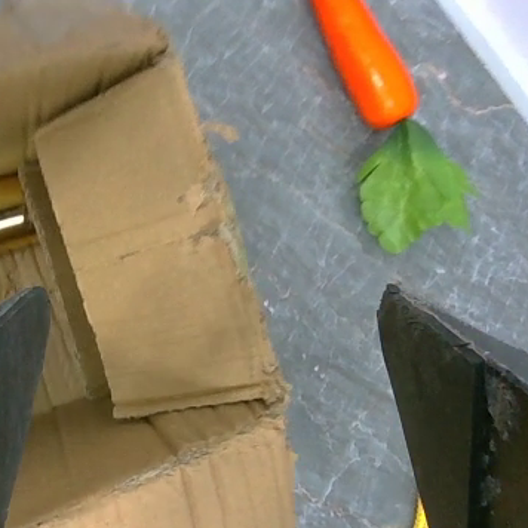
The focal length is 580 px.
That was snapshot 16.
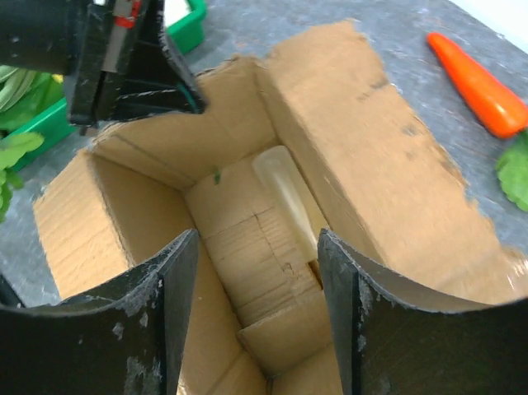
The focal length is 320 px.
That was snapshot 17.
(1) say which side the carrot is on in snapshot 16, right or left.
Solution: right
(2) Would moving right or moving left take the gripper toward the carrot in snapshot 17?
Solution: right
